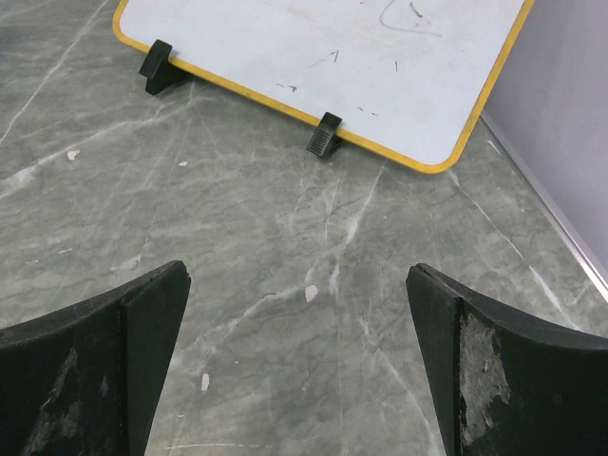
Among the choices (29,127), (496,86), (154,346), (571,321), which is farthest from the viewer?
(496,86)

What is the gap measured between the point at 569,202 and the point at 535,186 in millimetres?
44

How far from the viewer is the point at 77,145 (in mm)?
267

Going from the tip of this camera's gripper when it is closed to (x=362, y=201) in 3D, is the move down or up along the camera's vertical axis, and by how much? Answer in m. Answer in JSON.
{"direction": "up", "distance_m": 0.034}

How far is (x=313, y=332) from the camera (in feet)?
0.689

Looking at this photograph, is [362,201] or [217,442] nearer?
[217,442]

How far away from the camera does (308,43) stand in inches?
11.12

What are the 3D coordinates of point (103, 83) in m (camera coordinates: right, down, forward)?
(-0.174, -0.119, 0.310)

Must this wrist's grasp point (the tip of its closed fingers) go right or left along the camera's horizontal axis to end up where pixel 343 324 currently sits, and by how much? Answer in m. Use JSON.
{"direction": "right", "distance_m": 0.022}

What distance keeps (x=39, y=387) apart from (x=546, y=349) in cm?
9.2

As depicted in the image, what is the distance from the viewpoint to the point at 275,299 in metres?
0.218

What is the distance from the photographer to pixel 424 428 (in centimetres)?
18.8

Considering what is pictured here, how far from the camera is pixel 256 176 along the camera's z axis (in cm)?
27.2

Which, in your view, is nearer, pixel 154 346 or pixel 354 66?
pixel 154 346

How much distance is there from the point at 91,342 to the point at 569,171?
37.7cm

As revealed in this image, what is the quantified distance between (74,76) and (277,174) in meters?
0.199

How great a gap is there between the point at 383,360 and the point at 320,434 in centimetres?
5.1

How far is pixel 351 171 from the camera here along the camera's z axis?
0.288 meters

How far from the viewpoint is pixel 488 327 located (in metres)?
0.082

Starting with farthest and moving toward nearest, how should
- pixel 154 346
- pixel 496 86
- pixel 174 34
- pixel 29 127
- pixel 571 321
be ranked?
1. pixel 496 86
2. pixel 174 34
3. pixel 29 127
4. pixel 571 321
5. pixel 154 346

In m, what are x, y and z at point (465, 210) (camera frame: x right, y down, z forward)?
(0.116, -0.011, 0.280)

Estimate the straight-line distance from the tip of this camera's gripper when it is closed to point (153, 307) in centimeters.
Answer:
5.7

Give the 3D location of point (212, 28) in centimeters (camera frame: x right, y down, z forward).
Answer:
(-7.8, -15.6, 29.4)

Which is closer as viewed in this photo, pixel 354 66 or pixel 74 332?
pixel 74 332

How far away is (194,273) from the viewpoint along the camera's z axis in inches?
8.71

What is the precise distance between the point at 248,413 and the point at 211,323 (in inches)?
2.01

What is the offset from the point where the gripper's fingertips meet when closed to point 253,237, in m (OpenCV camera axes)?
(-0.034, -0.009, 0.091)
